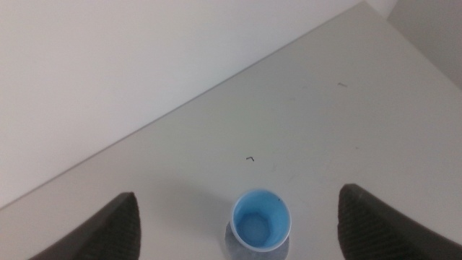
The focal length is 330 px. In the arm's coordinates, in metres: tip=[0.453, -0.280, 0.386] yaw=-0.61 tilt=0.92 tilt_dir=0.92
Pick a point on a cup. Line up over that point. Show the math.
Cup: pixel (260, 221)
Spot straight below the gripper: below the picture
Error right in the picture ~ 0.048 m
Error up in the picture ~ 0.090 m
Picture right, in the arm's axes = (cos(yaw), sin(yaw)) = (cos(-0.61), sin(-0.61)) = (0.820, -0.573)
Picture up, in the arm's axes = (-sin(yaw), cos(yaw)) = (0.573, 0.820)
Move = error right * picture right + error up * picture up = 0.048 * (0.820, -0.573) + 0.090 * (0.573, 0.820) = (0.091, 0.046) m
Target = tip + move = (0.453, -0.280) + (0.091, 0.046) = (0.544, -0.234) m
Distance to move = sqrt(0.091**2 + 0.046**2) = 0.102 m
Already lined up (within 0.02 m)? 0.102 >= 0.02, so no
